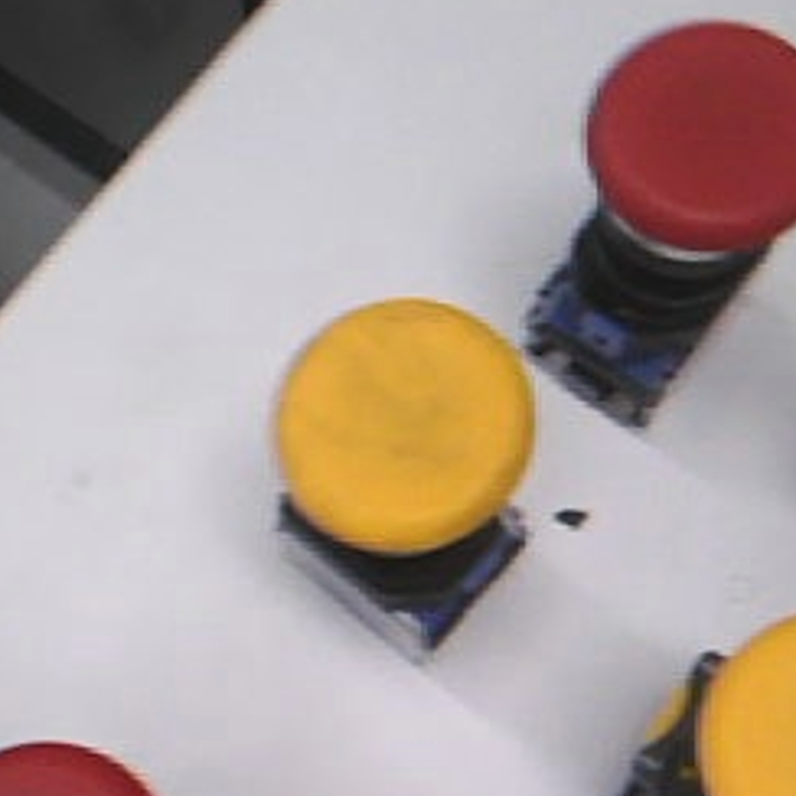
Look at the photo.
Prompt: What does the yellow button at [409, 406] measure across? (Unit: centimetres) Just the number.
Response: 4.2

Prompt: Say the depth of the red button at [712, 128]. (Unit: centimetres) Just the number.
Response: 26.1

